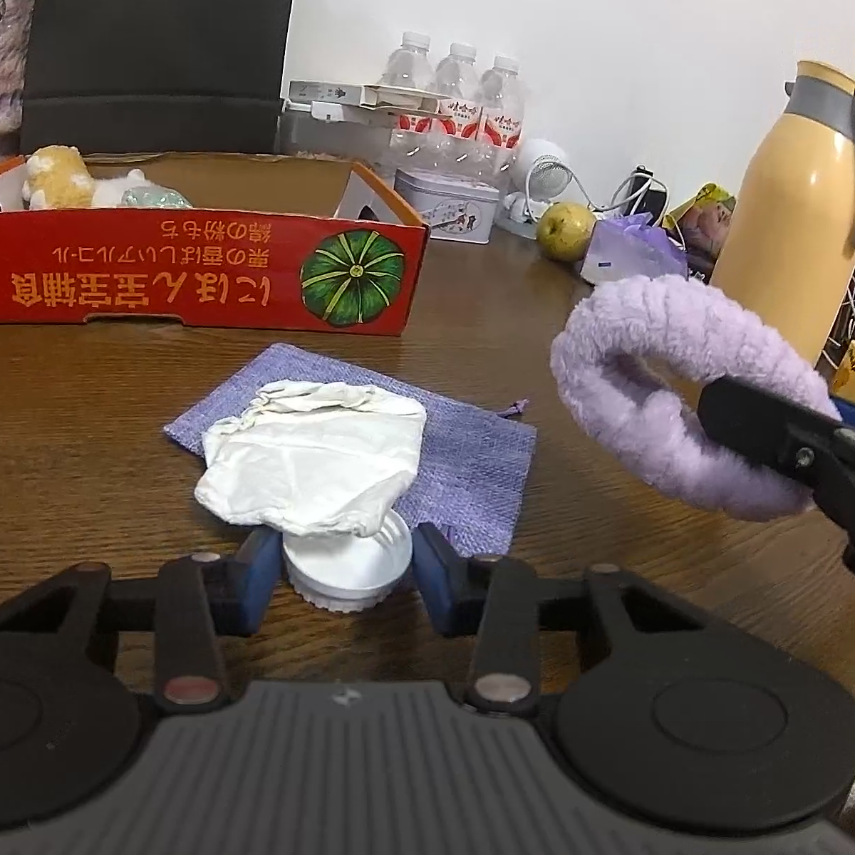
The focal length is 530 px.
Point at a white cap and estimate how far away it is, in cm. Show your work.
Location: (345, 573)
Endpoints: (344, 534), (361, 610)
Size in the image = √((361 − 344)² + (610 − 534)²) = 78 px
Actual size ≈ 2.2 cm
Depth = focal length × actual size ÷ size in the image = 530 × 2.2 ÷ 78 = 14.9 cm
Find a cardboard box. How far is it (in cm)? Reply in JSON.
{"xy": [325, 249], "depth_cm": 27.6}
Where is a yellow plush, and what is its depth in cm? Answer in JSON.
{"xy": [60, 181], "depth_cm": 34.8}
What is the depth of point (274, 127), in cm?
44.7
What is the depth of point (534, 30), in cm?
53.3
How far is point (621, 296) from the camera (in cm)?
13.9
